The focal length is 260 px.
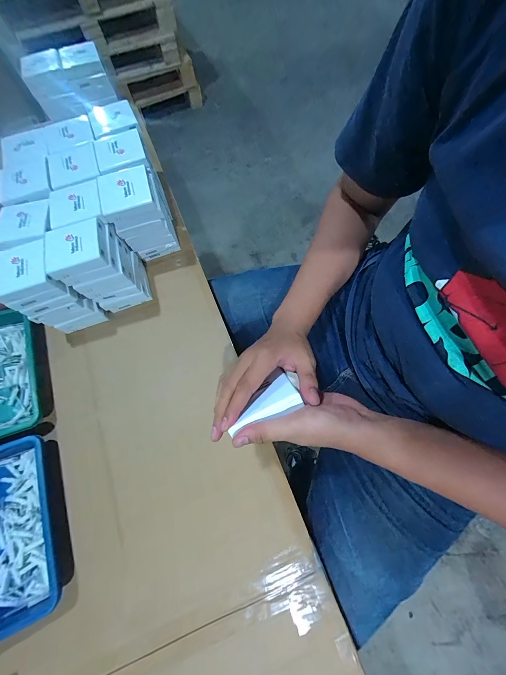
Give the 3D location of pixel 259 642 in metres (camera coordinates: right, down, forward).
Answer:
(0.009, 0.415, 0.347)

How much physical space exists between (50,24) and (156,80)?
0.61m

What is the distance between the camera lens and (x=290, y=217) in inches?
63.06

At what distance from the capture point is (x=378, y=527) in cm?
35.6

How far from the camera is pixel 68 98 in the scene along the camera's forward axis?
0.59 meters

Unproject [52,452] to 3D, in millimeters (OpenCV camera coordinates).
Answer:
(-347, 199, 442)

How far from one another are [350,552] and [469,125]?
0.50m

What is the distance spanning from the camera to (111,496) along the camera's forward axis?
490 millimetres

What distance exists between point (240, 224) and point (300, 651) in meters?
1.66

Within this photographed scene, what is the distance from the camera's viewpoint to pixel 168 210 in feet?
1.82

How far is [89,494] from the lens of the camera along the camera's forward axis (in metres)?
0.47

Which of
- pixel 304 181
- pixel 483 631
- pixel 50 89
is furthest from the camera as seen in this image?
pixel 304 181

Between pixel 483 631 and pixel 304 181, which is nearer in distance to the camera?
pixel 483 631

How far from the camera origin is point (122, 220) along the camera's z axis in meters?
0.44

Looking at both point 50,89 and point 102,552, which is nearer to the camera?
point 102,552

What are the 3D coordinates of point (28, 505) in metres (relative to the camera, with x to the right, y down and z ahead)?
(-0.344, 0.257, 0.391)

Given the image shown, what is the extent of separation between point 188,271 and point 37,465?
0.43 m

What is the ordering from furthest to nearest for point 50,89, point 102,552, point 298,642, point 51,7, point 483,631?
1. point 51,7
2. point 483,631
3. point 50,89
4. point 102,552
5. point 298,642

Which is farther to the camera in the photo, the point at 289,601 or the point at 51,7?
the point at 51,7

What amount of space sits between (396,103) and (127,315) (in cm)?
50.7

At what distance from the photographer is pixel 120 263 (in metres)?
0.43

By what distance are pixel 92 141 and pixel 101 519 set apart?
0.68m

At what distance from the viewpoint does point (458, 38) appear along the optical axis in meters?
0.18
